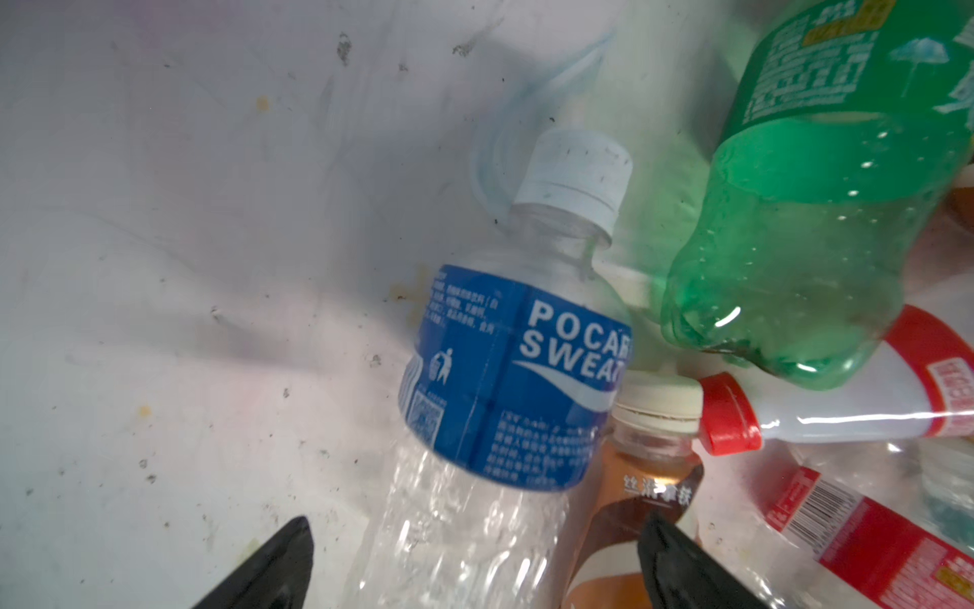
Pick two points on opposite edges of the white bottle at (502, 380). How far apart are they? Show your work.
True size ≈ 5.5 cm
Edges: (416, 353), (607, 414)
Apparent size = √((607 - 416)² + (414 - 353)²) = 201 px
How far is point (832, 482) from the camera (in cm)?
14.6
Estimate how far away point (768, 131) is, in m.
0.10
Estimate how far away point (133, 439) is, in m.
0.13
